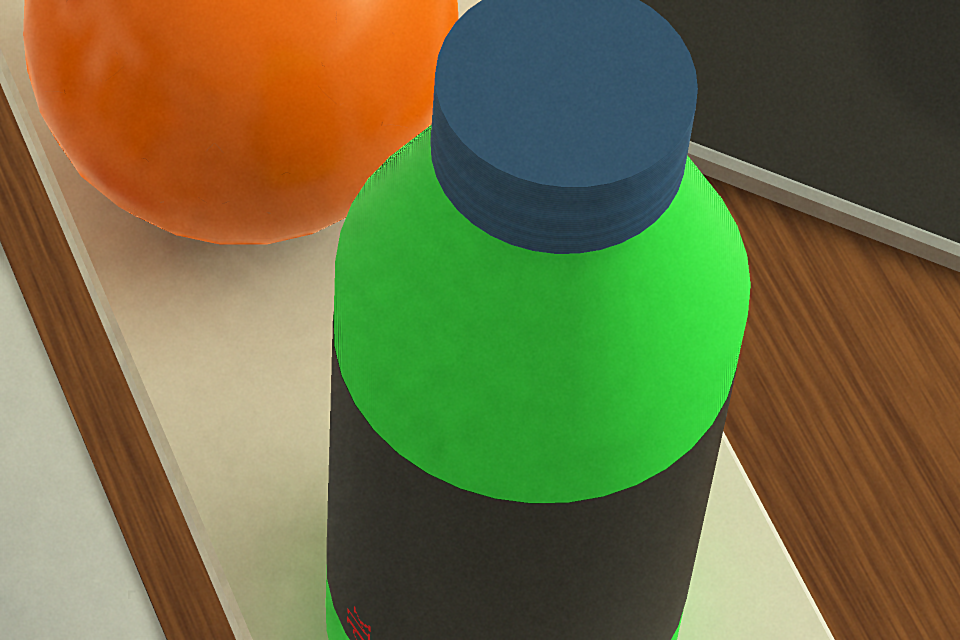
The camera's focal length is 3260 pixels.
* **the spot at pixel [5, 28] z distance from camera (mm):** 531
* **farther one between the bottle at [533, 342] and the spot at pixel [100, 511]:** spot at pixel [100, 511]
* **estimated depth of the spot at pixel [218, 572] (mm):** 478
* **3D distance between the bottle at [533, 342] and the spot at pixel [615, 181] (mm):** 27
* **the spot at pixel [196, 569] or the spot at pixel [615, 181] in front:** spot at pixel [615, 181]
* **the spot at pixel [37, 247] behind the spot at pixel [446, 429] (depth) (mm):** 273
